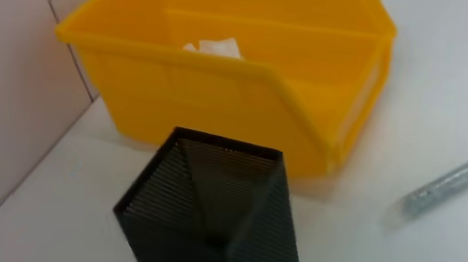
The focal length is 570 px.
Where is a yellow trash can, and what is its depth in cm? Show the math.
Pixel: (309, 23)
Endpoints: (81, 7), (384, 81)
Apparent size = sqrt((384 - 81)^2 + (81 - 7)^2) = 312 px
True size ≈ 24.0 cm
Depth = focal length * true size / apparent size = 570 * 24.0 / 312 = 43.8 cm
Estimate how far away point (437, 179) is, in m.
0.396
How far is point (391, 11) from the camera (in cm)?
55.9
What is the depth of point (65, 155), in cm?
51.3
